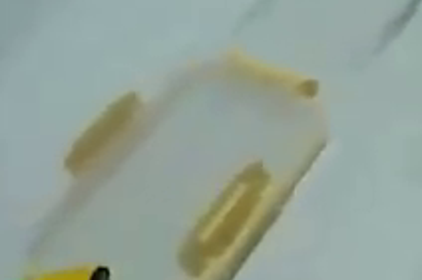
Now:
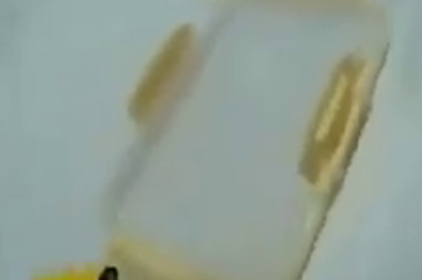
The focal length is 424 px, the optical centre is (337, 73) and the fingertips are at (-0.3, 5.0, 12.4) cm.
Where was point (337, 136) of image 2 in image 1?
[230, 234]
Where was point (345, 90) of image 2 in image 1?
[244, 196]
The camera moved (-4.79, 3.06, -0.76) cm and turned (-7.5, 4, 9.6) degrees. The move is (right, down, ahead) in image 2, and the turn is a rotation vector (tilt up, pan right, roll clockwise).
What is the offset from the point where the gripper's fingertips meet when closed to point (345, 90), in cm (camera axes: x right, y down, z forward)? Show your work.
Match in image 1: (244, 196)
Lens distortion: small
Corrected for the turn = (244, 196) rotated by (7.5, -4, -9.6) degrees = (233, 155)
Disparity in x = 233 - 345 = -112 px
Pixels from centre = 233 - 337 = -104 px
Depth = (focal length × move right - pixels from centre × move ahead) / disparity = (424 × (-4.79) - (-104) × (-0.76)) / (-112) = (-2030.96 - 79.04) / (-112) = -2110 / (-112) = 18.8 cm
Right of the camera = (x - centre x) × depth / focal length = (345 - 337) × 18.8 / 424 = 0.4 cm
Down from the camera = (y - centre y) × depth / focal length = (90 - 73) × 18.8 / 424 = 0.8 cm
From the fingertips = (right, down, depth) - fingertips = (0.4, 0.8, 18.8) - (-0.3, 5.0, 12.4) = (0.7, -4.2, 6.4) cm
Would closing now pinch that exact spot? no
